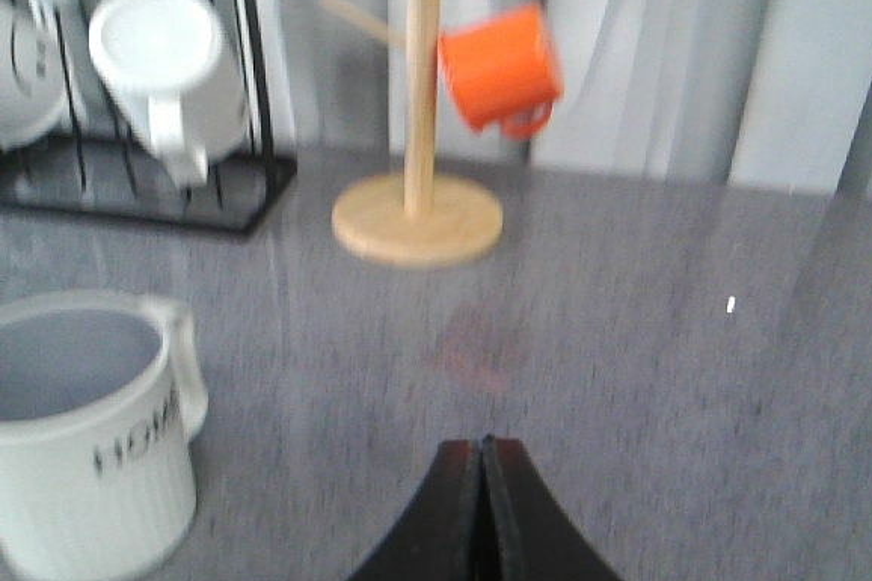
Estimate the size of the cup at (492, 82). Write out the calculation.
Physical size: about 7.4 cm
Edge pixels: (453, 96), (558, 60)
Size in the image = sqrt((558 - 453)^2 + (96 - 60)^2) = 111 px
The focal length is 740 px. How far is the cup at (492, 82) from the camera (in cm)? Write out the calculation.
Depth = focal length * physical size / size in the image = 740 * 7.4 / 111 = 49.3 cm
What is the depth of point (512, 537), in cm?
8.3
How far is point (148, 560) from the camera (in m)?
0.317
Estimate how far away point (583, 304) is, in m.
0.514
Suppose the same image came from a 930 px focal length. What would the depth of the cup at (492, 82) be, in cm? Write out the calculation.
Depth = focal length * physical size / size in the image = 930 * 7.4 / 111 = 62.0 cm
